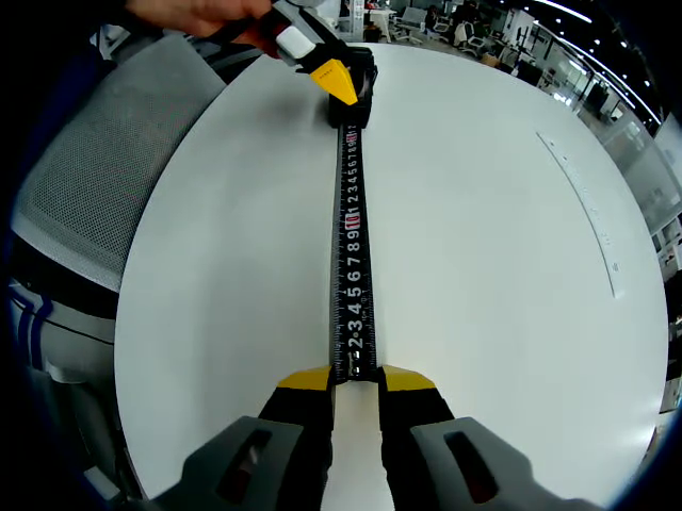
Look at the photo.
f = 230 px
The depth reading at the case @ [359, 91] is seventeen centimetres.
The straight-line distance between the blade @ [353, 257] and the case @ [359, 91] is sixteen centimetres.
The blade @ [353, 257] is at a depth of fourteen centimetres.
